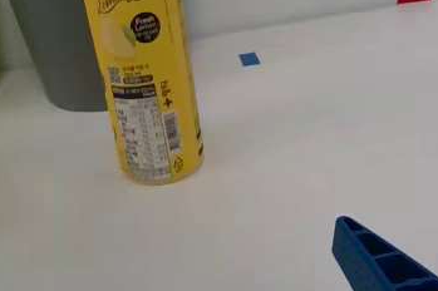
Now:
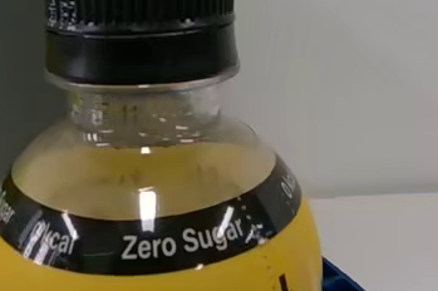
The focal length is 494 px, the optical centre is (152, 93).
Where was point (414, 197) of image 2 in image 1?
[325, 19]
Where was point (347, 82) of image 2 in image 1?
out of view
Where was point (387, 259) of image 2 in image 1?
[298, 47]
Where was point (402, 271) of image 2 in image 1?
[304, 50]
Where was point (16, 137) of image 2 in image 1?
out of view
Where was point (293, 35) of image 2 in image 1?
out of view
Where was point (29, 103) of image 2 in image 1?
out of view
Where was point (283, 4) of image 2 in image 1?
out of view
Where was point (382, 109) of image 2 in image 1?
out of view
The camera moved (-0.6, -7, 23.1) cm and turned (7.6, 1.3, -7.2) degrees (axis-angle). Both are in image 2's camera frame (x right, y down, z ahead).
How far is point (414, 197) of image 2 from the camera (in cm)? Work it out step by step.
Same point in image 1: (325, 19)
Lens distortion: small
Corrected for the turn = (325, 19) rotated by (-7.6, -1.3, 7.2) degrees = (315, 106)
Parallax in x = 315 - 414 = -99 px
Pixels from centre = 315 - 152 = 163 px
Depth = (focal length * move right - pixels from centre * move ahead) / parallax = (494 * (-0.6) - 163 * 23.1) / (-99) = (-296.4 - 3765.3) / (-99) = -4061.7 / (-99) = 41.0 cm
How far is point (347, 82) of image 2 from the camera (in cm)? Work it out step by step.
Same point in image 1: out of view, so can't triangulate
Estimated depth ≈ 38.9 cm
